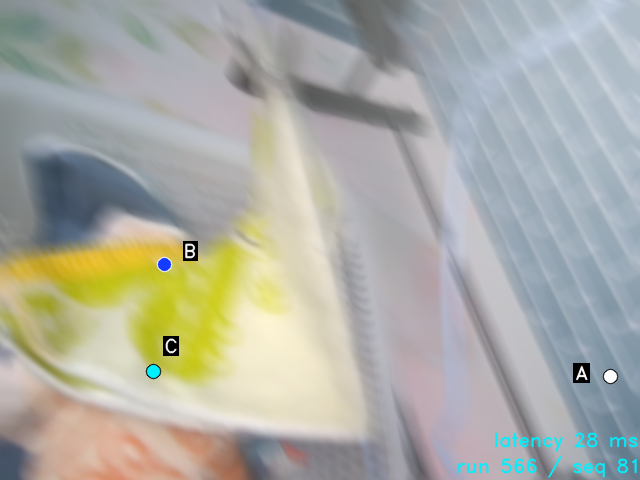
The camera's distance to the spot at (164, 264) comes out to 12 inches.
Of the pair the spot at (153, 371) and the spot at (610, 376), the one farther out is the spot at (610, 376).
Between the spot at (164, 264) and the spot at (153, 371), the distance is 3 inches.
